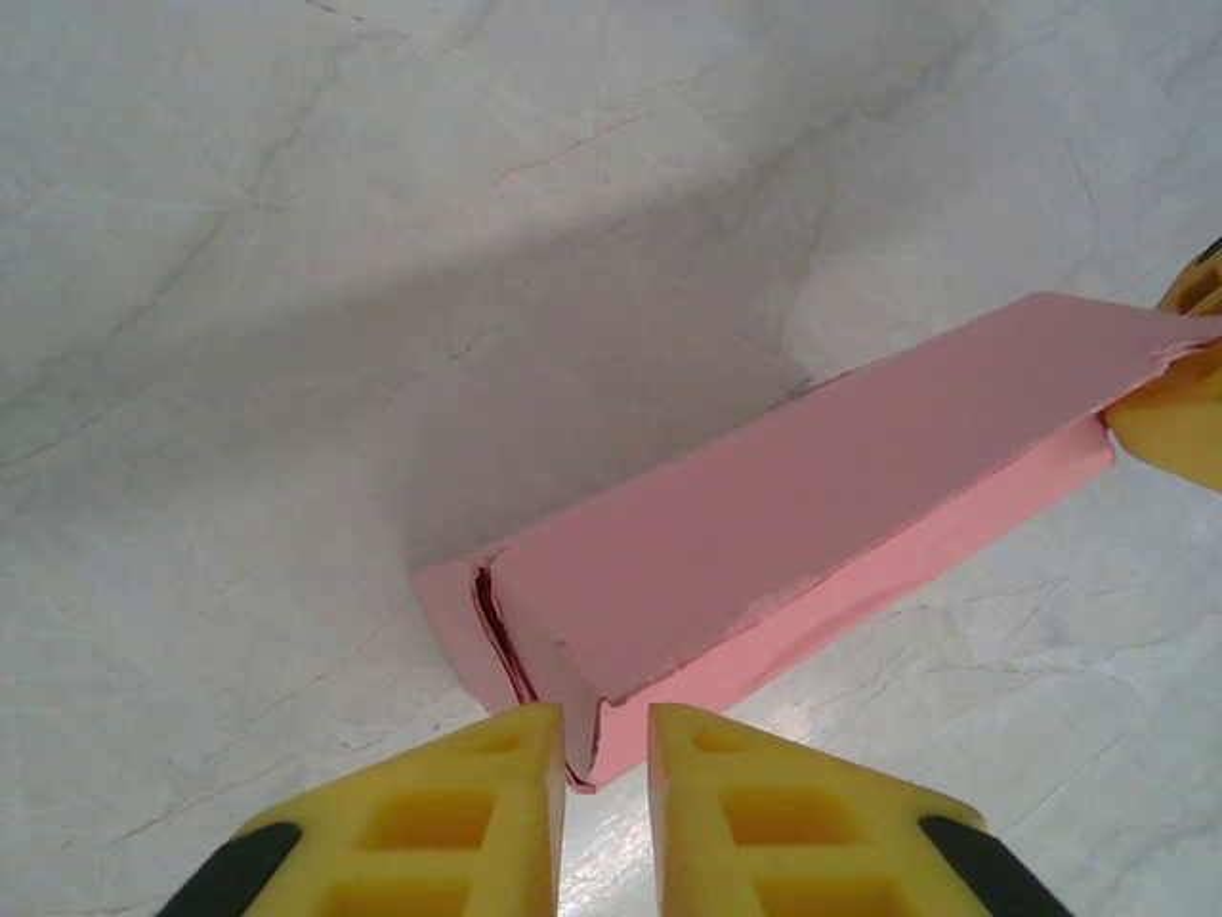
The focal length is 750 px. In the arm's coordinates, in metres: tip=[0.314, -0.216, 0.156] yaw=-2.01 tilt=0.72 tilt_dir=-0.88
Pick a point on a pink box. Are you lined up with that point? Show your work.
Pink box: pixel (694, 581)
Where the gripper would land, going straight down: (437, 663)
Gap right in the image ≈ 0.015 m
Gap up in the image ≈ 0.020 m
Image right, in the arm's axes = (cos(yaw), sin(yaw)) = (cos(-2.01), sin(-2.01)) = (-0.425, -0.905)
Image up, in the arm's axes = (-sin(yaw), cos(yaw)) = (0.905, -0.425)
Move = gap right × image right + gap up × image up = 0.015 × (-0.425, -0.905) + 0.020 × (0.905, -0.425) = (0.012, -0.022) m
Target = tip + move = (0.314, -0.216) + (0.012, -0.022) = (0.326, -0.238) m
Length of the move = √(0.012² + (-0.022)²) = 0.025 m
Lined up (within 0.02 m)? 0.025 ≥ 0.02, so no
